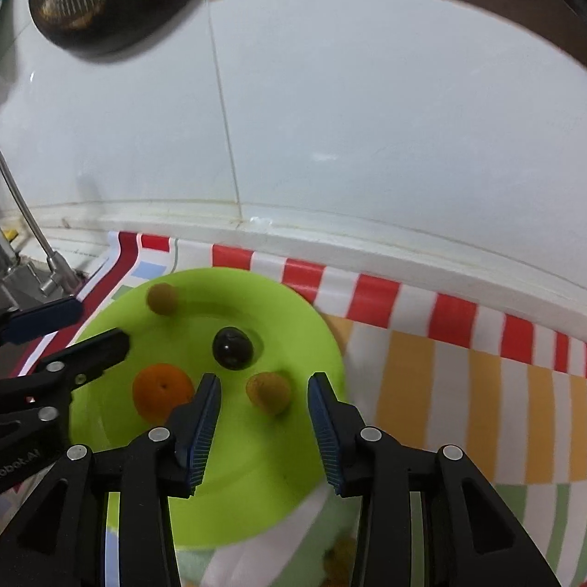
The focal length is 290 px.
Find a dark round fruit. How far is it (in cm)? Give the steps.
Position in the image: (232, 349)
Endpoints: (216, 333), (249, 365)
Span in pixels = sqrt((249 - 216)^2 + (365 - 333)^2) = 46 px
Actual span: about 3.1 cm
Depth = focal length * actual span / span in pixels = 290 * 3.1 / 46 = 19.5 cm
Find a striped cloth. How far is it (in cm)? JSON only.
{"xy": [490, 380], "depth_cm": 16.7}
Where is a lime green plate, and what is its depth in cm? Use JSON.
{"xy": [260, 471], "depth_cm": 14.4}
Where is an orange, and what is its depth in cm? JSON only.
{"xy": [161, 394], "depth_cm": 15.6}
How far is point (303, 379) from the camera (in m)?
0.179
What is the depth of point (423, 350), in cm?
19.5
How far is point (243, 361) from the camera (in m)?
0.188
